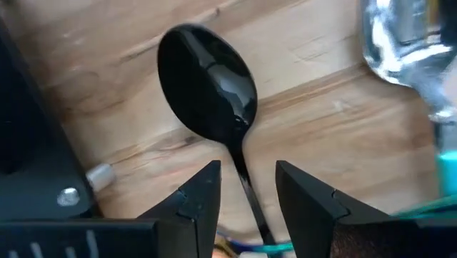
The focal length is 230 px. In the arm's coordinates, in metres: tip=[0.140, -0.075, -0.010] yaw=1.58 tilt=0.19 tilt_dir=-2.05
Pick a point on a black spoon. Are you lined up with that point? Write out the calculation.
Black spoon: at (208, 90)
Where the gripper would land: (252, 164)
Gap right in the image ≈ -0.021 m
Gap up in the image ≈ 0.037 m
Image right, in the arm's axes = (cos(yaw), sin(yaw)) = (cos(1.58), sin(1.58)) = (-0.009, 1.000)
Image up, in the arm's axes = (-sin(yaw), cos(yaw)) = (-1.000, -0.009)
Move = gap right × image right + gap up × image up = -0.021 × (-0.009, 1.000) + 0.037 × (-1.000, -0.009) = (-0.037, -0.021) m
New position = tip + move = (0.140, -0.075) + (-0.037, -0.021) = (0.103, -0.096) m
Length of the move = √((-0.037)² + (-0.021)²) = 0.043 m
Lined up (within 0.02 m)? 0.043 ≥ 0.02, so no
